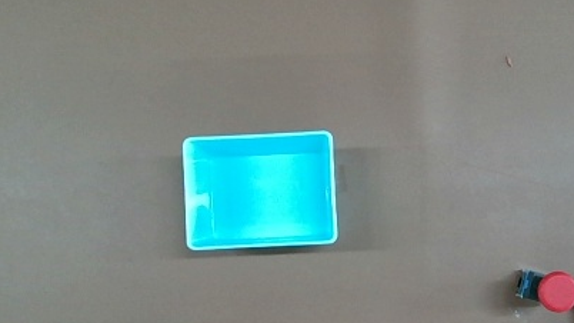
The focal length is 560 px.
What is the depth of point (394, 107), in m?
0.599
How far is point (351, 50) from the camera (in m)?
0.601
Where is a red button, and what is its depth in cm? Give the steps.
Position in the image: (557, 290)
Endpoints: (559, 272), (559, 312)
Size in the image = 312 - 272 = 40 px
True size: about 3.7 cm
Depth = focal length * true size / size in the image = 560 * 3.7 / 40 = 51.8 cm
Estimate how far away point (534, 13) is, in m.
0.603
